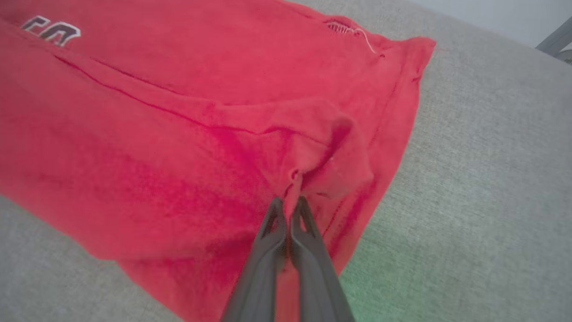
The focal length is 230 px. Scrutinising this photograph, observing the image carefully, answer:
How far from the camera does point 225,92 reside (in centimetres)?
16.6

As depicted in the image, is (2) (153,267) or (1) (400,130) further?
(1) (400,130)

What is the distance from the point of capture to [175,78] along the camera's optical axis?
170 millimetres

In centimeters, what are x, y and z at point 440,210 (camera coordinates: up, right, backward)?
(-3.3, 10.2, -15.2)

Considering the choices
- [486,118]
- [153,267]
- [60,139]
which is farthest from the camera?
[486,118]

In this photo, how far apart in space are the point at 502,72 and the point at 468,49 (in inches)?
1.39

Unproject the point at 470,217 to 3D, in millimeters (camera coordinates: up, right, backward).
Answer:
(-37, 122, -152)

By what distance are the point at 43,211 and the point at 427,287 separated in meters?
0.24

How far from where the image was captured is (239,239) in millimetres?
121

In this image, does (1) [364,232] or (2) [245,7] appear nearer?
(1) [364,232]

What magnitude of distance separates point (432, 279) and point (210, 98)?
0.18 metres

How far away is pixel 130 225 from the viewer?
130 millimetres

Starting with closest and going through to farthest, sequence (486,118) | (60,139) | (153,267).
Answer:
(153,267) < (60,139) < (486,118)

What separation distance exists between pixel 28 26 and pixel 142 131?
165 millimetres

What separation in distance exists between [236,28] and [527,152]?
24.8 centimetres

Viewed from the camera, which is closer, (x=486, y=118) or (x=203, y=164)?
(x=203, y=164)

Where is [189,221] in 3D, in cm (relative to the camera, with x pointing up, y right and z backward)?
(-3.5, -5.6, -13.2)

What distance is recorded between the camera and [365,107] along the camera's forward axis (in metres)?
0.16

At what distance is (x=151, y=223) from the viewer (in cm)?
13.1

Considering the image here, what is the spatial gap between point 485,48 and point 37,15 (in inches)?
16.24

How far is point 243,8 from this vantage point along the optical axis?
0.642 ft

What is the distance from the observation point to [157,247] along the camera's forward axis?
0.12m

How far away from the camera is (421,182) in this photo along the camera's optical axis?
0.16m
